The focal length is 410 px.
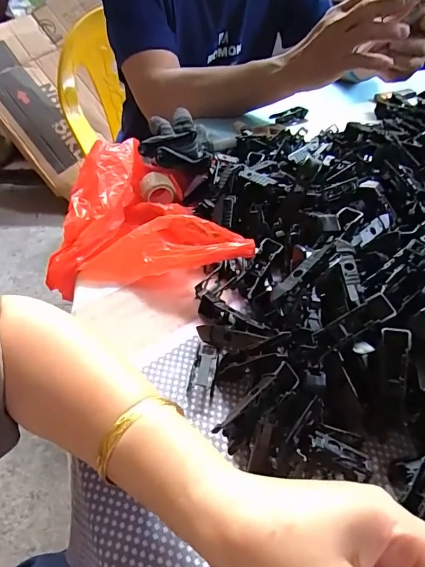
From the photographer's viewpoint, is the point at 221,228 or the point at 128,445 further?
the point at 221,228

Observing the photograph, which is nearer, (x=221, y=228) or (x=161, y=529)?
(x=161, y=529)

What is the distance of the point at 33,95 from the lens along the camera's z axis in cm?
188.4

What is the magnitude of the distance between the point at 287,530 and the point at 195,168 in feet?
1.271

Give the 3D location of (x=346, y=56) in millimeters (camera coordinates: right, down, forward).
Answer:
(173, -294, 547)

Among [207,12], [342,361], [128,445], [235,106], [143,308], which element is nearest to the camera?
[128,445]

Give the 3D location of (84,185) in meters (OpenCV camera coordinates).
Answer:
(-0.136, -0.105, 0.439)

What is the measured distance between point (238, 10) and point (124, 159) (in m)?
0.616

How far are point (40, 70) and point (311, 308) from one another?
2.109 m

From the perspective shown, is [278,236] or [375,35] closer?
[278,236]

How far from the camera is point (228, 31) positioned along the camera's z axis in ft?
2.916

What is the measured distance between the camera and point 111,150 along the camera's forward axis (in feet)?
1.466

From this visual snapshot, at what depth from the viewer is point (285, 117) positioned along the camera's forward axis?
2.180ft

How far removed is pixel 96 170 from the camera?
43.1 cm

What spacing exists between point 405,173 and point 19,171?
87.20 inches

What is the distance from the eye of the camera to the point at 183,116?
0.523m

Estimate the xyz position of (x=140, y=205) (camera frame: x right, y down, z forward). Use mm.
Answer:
(-78, -83, 443)

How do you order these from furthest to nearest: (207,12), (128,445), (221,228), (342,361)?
(207,12) > (221,228) > (342,361) > (128,445)

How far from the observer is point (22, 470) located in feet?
3.372

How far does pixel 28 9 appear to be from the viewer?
85.26 inches

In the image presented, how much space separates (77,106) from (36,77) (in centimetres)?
96.8

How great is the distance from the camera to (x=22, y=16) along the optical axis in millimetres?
2191

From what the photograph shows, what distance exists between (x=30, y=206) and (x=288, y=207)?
193.3 centimetres
